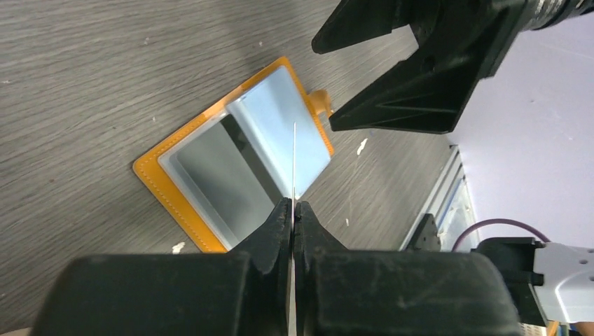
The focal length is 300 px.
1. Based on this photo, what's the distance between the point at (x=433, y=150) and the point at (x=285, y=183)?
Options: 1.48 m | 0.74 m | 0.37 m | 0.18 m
0.37 m
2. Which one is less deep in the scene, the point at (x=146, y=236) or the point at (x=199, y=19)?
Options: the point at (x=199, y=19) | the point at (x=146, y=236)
the point at (x=146, y=236)
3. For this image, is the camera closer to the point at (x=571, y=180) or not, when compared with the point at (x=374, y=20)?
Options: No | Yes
No
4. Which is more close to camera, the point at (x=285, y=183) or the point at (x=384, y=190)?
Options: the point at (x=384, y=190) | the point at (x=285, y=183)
the point at (x=285, y=183)
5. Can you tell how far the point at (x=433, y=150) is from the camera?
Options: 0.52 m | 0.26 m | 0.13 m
0.52 m
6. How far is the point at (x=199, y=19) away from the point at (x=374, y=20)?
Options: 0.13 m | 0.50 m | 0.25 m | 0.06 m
0.13 m
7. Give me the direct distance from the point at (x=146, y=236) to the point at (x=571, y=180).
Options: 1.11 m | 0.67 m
0.67 m
